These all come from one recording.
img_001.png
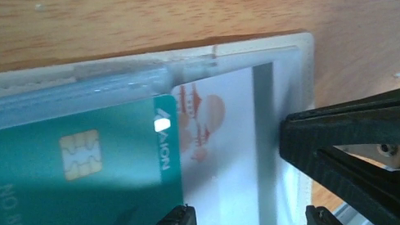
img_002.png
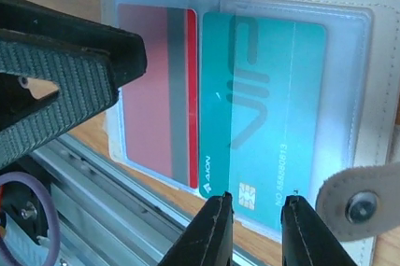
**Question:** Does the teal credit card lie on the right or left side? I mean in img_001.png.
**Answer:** left

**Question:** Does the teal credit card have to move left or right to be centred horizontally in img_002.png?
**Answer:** left

